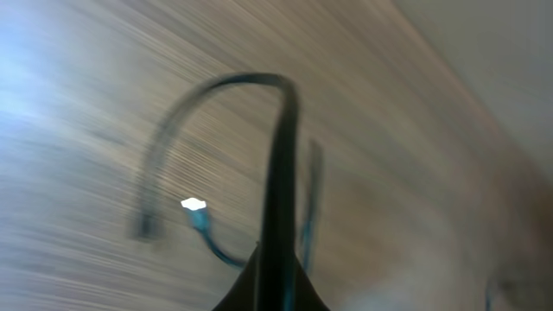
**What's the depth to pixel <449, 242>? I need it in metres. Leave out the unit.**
0.457

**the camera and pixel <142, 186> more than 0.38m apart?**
Nope.

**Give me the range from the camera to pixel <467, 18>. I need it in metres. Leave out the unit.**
0.391

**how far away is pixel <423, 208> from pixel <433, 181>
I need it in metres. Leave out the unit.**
0.048

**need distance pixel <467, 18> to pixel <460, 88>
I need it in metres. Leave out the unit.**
0.137

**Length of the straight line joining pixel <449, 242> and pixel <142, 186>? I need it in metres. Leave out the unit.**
0.470

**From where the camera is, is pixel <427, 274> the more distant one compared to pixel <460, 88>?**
Nope.

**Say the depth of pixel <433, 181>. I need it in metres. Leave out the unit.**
0.443

